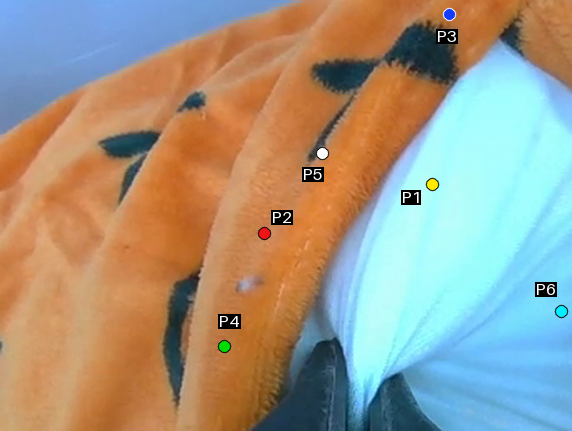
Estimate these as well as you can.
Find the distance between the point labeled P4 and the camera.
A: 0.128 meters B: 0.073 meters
A
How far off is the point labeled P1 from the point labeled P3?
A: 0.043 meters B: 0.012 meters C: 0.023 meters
A
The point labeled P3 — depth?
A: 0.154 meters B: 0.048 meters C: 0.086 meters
A
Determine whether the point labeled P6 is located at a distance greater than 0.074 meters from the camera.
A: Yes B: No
A
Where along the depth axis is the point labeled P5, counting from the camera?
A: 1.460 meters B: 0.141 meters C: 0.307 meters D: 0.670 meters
B
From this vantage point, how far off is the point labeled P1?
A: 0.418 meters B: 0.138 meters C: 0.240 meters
B
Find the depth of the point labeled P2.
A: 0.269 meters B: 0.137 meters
B
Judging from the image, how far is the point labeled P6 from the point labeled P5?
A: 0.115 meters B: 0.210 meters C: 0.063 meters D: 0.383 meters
C
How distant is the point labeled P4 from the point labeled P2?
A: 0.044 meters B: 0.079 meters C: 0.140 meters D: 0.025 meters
D
